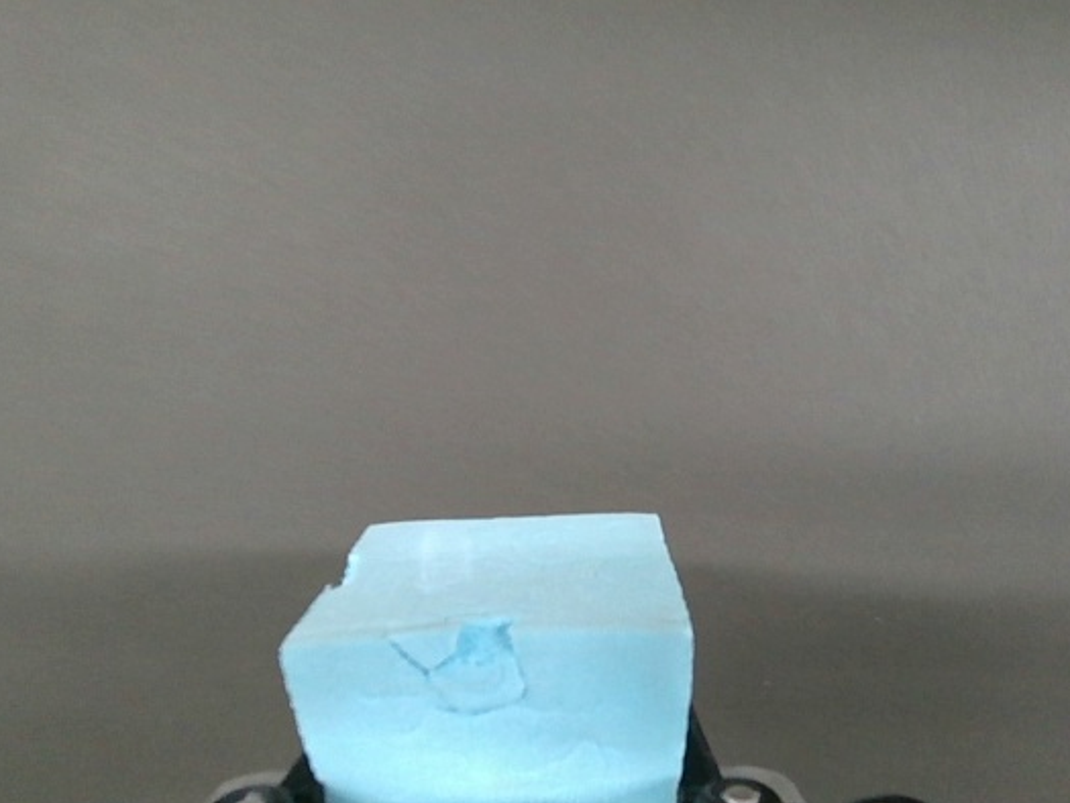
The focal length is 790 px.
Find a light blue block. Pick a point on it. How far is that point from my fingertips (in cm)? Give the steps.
Where the fingertips would meet: pixel (519, 761), depth ≈ 16.4 cm
Light blue block: pixel (488, 683), depth ≈ 11.6 cm
Ahead = object depth - fingertip depth = 11.6 - 16.4 = -4.8 cm
Right of the fingertips ≈ -0.2 cm
Down from the fingertips ≈ -3.0 cm
Distance = sqrt(ahead^2 + right^2 + down^2) = sqrt((-4.8)^2 + (-0.2)^2 + (-3.0)^2) = 5.7 cm
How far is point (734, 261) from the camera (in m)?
0.32
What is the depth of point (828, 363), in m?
0.32
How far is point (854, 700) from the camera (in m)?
0.34
